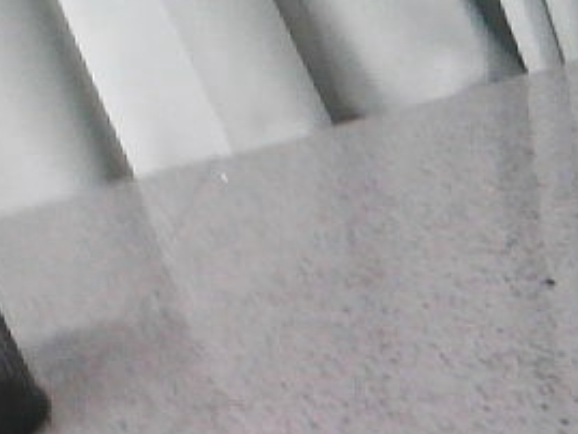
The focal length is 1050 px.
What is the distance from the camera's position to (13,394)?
0.371m

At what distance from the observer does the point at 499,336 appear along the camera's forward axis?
33.4cm

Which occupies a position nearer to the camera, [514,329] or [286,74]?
[514,329]

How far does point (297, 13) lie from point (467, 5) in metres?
0.101

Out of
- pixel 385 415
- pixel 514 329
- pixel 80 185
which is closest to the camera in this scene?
pixel 385 415

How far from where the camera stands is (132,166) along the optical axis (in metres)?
0.671

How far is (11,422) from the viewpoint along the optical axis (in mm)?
368

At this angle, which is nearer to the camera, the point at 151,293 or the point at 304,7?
the point at 151,293

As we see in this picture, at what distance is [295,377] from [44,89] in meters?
0.372

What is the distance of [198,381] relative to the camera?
37.5 centimetres

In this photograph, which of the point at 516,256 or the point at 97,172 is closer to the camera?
the point at 516,256

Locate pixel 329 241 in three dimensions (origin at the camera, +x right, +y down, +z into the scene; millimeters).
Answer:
(18, 11, 457)

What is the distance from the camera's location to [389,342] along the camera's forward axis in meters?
0.355

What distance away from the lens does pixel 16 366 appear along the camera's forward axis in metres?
0.380

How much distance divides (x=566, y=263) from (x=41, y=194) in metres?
0.410

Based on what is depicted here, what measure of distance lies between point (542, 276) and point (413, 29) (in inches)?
11.89

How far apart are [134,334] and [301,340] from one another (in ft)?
0.287

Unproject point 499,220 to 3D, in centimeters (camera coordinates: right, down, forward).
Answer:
(8.3, 0.1, 41.9)

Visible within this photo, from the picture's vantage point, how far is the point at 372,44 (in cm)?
64.3

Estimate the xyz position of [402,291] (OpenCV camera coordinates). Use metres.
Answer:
(0.042, 0.027, 0.389)

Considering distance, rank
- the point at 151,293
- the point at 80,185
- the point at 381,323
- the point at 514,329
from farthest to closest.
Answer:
1. the point at 80,185
2. the point at 151,293
3. the point at 381,323
4. the point at 514,329

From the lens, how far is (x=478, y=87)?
0.640 m

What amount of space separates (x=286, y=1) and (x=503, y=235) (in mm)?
281
